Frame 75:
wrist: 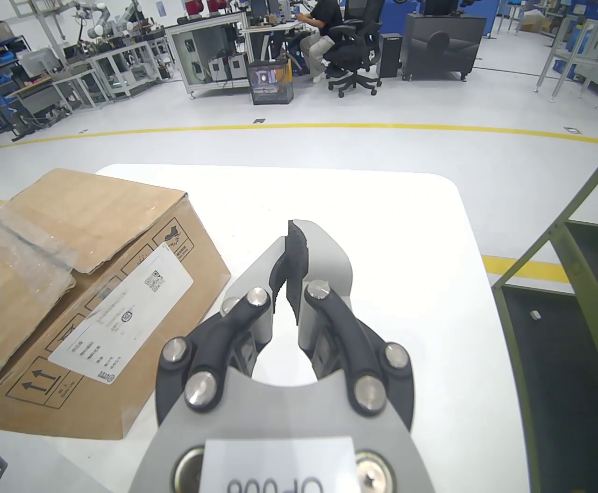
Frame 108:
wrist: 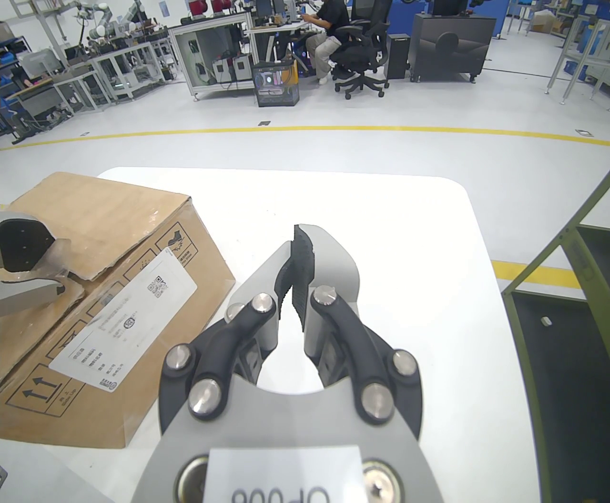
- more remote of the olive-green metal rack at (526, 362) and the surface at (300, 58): The surface at (300, 58).
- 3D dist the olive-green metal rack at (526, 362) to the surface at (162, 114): 155.0 in.
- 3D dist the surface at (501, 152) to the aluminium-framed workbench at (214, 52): 134.1 in.
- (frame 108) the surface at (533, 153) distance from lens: 62.0 in.
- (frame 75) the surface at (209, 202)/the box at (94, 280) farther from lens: The surface at (209, 202).
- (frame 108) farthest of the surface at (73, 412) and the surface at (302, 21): The surface at (302, 21).
